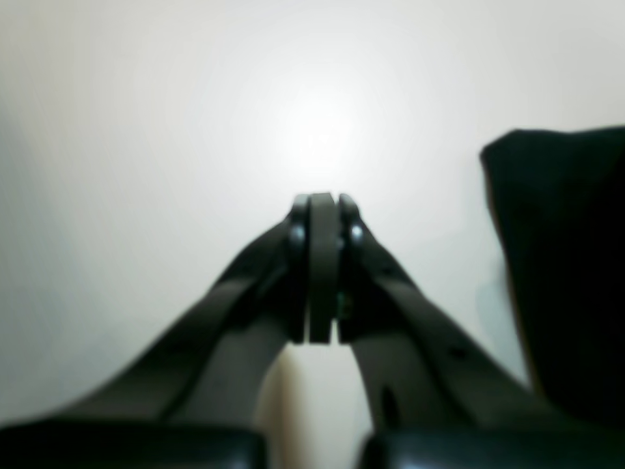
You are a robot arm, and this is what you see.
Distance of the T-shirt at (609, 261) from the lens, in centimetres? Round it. about 19 cm
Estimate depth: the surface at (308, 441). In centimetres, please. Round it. about 18 cm
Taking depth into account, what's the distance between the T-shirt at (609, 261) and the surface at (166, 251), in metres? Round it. about 0.25 m
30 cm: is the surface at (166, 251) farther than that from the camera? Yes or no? no
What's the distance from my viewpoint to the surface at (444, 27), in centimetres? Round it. about 24 cm
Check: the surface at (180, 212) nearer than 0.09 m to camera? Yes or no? no
